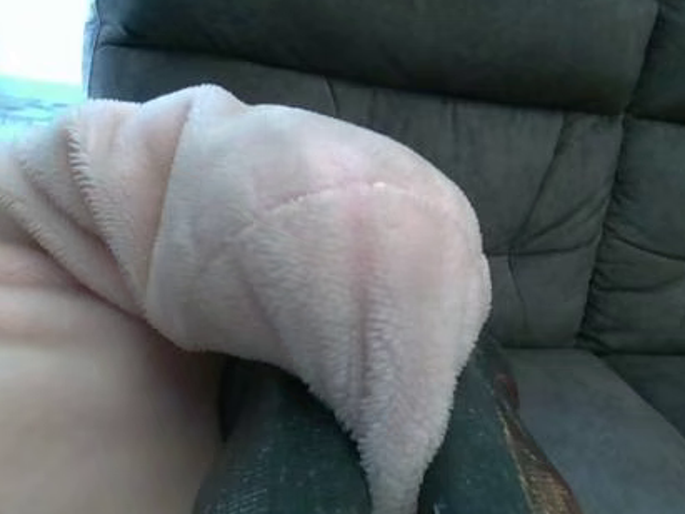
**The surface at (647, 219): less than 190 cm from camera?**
yes

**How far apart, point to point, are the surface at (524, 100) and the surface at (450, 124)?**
10.9 cm

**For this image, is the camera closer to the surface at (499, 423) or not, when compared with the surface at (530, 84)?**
yes

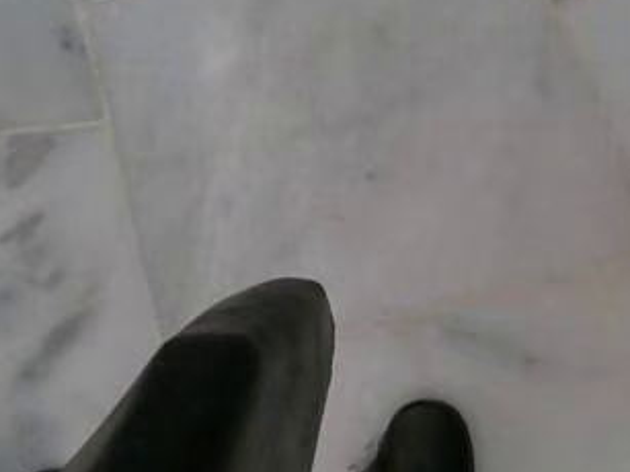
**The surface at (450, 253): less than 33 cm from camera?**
no

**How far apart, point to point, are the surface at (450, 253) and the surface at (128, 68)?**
31.0 cm

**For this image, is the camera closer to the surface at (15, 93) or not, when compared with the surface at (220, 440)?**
no

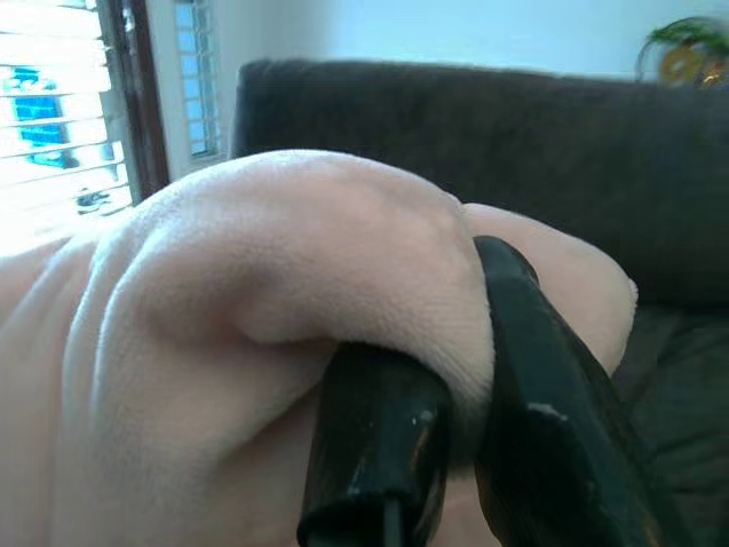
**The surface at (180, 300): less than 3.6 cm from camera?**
no

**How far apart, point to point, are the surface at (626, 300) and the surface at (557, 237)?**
2.0 cm

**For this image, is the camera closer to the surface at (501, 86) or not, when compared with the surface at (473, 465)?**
no

